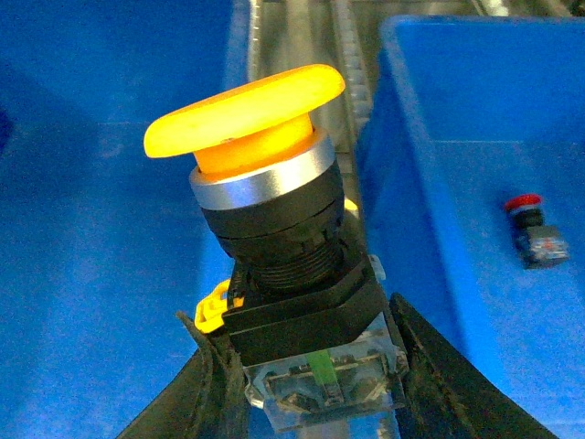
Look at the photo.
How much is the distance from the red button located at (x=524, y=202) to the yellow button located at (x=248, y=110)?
Approx. 414 millimetres.
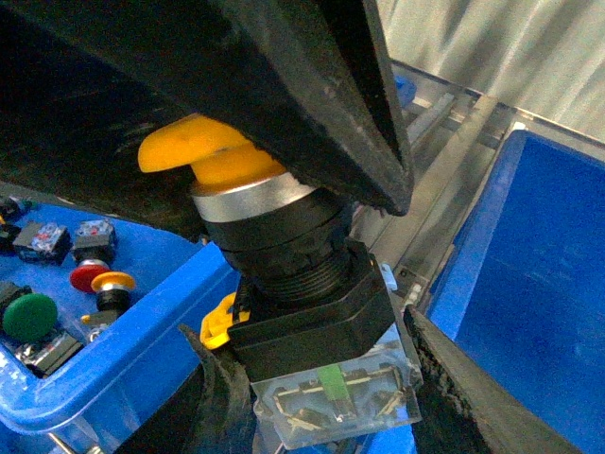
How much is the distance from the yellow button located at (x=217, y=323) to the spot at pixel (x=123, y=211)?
Approx. 31 millimetres.
